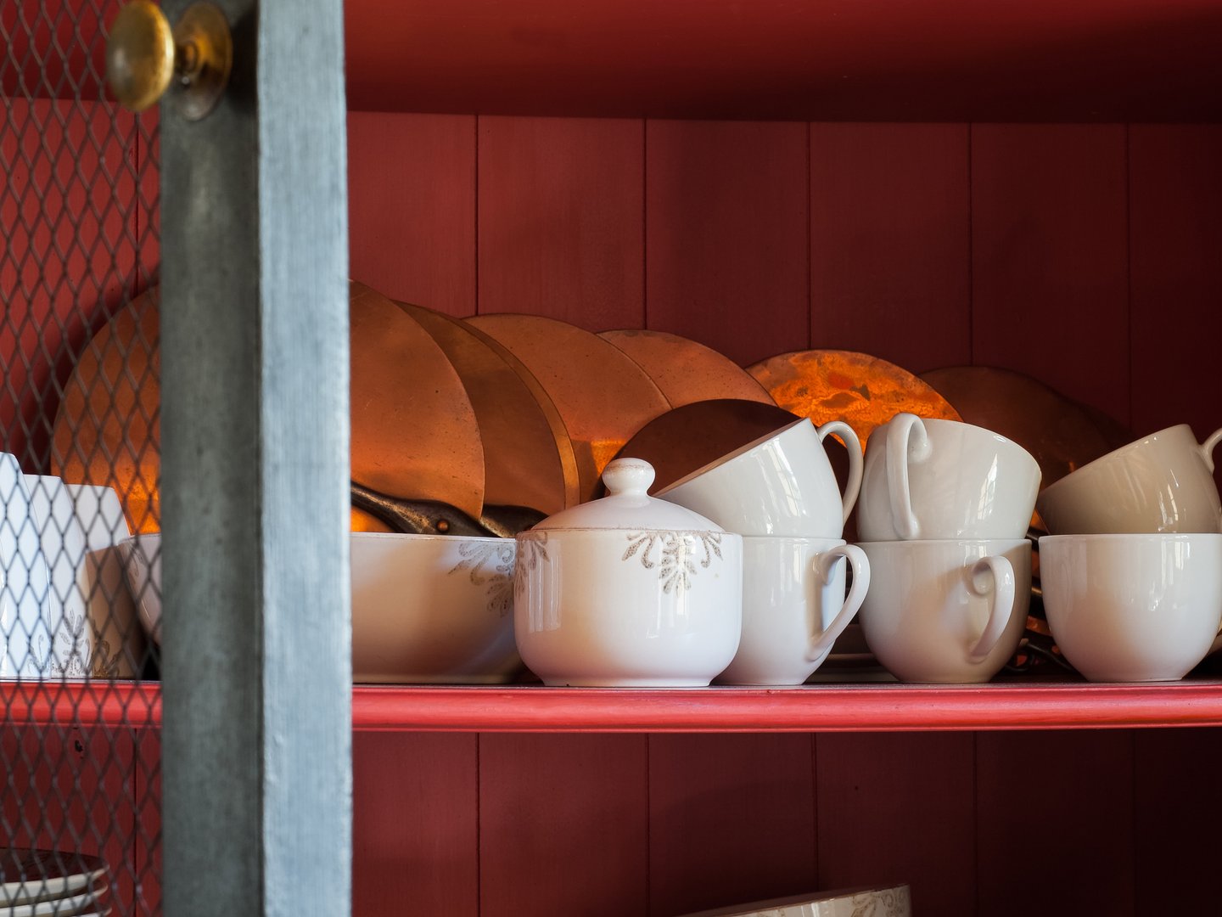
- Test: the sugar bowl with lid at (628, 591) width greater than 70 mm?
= yes
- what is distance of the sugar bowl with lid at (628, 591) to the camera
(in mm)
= 892
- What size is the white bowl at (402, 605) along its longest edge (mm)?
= 197
